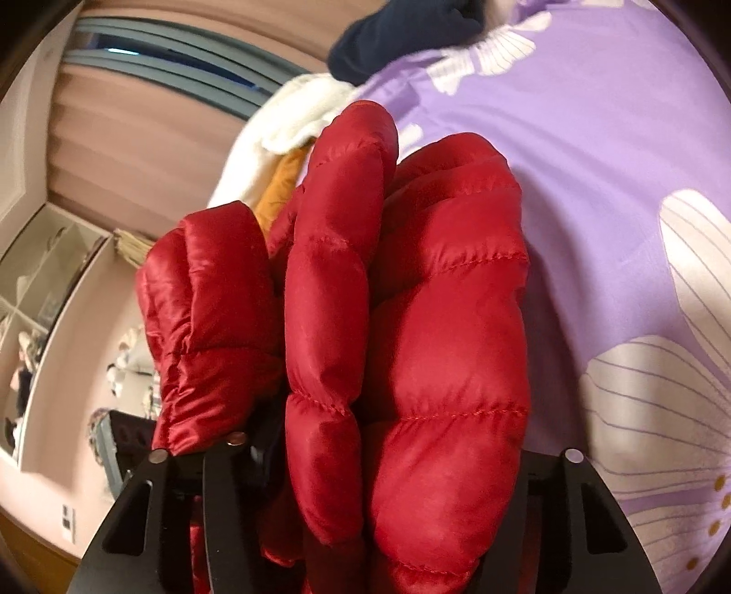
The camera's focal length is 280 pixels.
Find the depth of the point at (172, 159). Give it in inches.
40.4 inches.
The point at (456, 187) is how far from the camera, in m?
0.085 meters.
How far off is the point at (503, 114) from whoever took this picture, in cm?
16.8 centimeters.
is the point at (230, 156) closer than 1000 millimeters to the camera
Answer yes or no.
Yes.
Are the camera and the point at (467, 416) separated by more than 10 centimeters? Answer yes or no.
No.
